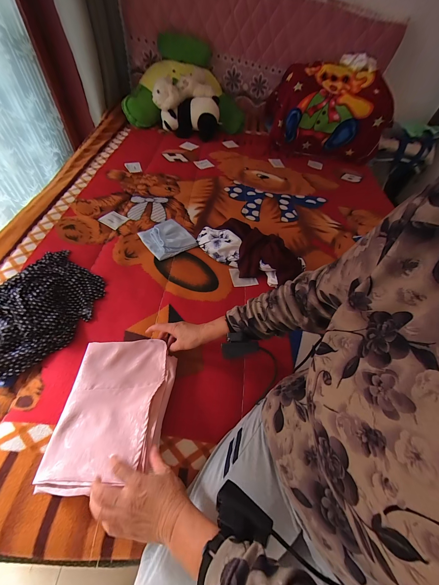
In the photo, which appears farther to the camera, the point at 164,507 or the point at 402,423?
the point at 164,507

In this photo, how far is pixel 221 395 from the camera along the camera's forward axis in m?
0.51

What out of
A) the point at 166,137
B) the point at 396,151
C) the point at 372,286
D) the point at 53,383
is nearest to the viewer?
the point at 372,286

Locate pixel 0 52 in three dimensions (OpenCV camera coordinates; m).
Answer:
(-0.784, -0.859, 0.808)

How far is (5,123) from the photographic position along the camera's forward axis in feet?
2.85

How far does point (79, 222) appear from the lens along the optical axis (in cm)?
76.1

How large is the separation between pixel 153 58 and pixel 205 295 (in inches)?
53.47

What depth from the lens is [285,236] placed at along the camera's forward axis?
2.804 ft

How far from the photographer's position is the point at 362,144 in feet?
3.99

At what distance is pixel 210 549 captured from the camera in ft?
0.80

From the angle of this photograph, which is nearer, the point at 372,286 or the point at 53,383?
the point at 372,286

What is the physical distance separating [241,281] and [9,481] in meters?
0.64

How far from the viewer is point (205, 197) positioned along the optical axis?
928mm

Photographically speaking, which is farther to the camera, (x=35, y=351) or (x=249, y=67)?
(x=249, y=67)

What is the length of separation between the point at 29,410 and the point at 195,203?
0.80m

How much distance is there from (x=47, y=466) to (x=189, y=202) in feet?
2.77

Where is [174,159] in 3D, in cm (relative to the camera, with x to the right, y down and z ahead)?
(-21.1, -62.5, 106.1)

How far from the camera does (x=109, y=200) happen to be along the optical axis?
2.756ft

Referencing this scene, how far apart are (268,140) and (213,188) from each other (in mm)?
642

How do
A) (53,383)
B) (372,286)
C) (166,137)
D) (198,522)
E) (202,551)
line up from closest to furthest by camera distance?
(372,286), (202,551), (198,522), (53,383), (166,137)

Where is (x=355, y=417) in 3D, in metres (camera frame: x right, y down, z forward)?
(0.125, 0.116, 0.209)

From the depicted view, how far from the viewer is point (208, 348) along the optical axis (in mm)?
541

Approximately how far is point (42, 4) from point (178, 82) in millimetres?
544
